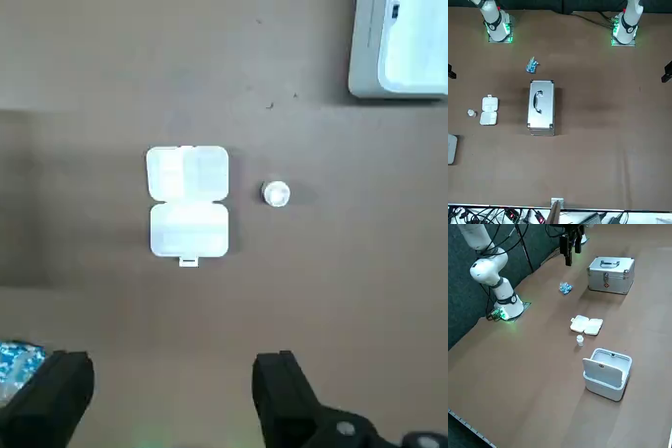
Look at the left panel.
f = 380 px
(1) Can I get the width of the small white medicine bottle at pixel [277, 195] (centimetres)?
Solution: About 3.8 centimetres.
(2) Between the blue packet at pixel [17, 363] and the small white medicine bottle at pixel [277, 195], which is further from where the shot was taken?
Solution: The blue packet.
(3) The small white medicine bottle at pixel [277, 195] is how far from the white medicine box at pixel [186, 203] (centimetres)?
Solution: About 12.6 centimetres.
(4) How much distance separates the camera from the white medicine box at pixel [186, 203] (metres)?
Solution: About 0.533 metres.
